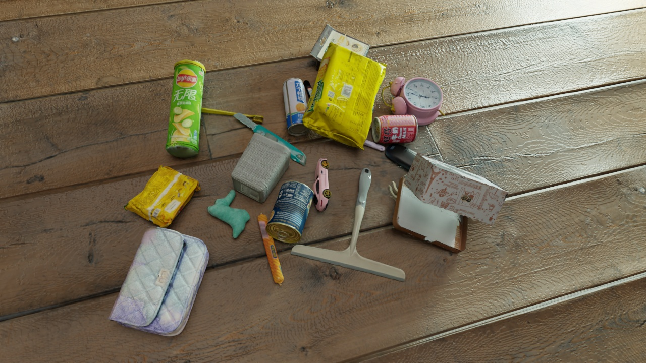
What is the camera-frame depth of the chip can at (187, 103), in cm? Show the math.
Opposite edges: (189, 59), (181, 158)
Real size parallel to the image plane ≈ 22.2 cm
Size in the image = √((189 − 181)² + (158 − 59)²) = 99 px
Focal length ≈ 460 px
Depth = focal length × real size / size in the image = 460 × 22.2 / 99 = 103.2 cm
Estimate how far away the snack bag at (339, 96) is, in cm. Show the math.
Opposite edges: (359, 54), (331, 139)
Real size parallel to the image plane ≈ 20.8 cm
Size in the image = √((359 − 331)² + (139 − 54)²) = 89 px
Depth = focal length × real size / size in the image = 460 × 20.8 / 89 = 107.5 cm
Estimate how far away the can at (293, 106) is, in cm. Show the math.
Opposite edges: (292, 77), (299, 135)
Real size parallel to the image plane ≈ 14.0 cm
Size in the image = √((299 − 292)² + (135 − 77)²) = 58 px
Depth = focal length × real size / size in the image = 460 × 14.0 / 58 = 111.0 cm
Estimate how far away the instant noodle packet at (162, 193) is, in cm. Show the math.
Opposite edges: (183, 174), (144, 219)
Real size parallel to the image plane ≈ 12.4 cm
Size in the image = √((183 − 144)² + (219 − 174)²) = 60 px
Depth = focal length × real size / size in the image = 460 × 12.4 / 60 = 95.1 cm
